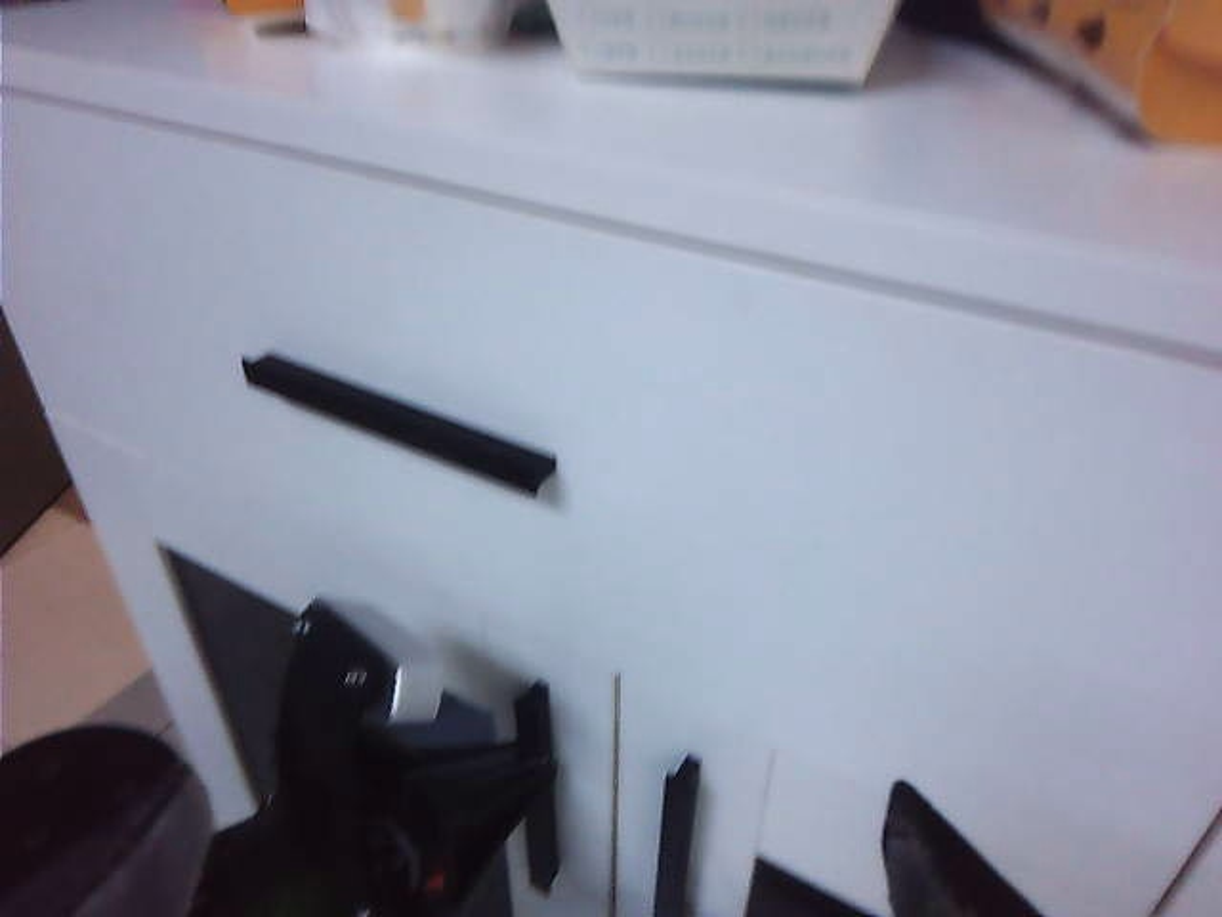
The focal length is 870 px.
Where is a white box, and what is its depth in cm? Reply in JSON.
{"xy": [726, 39], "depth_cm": 29.6}
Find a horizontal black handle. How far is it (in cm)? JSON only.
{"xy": [392, 423], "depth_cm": 33.4}
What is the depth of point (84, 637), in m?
1.616
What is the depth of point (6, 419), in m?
1.760
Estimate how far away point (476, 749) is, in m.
0.372
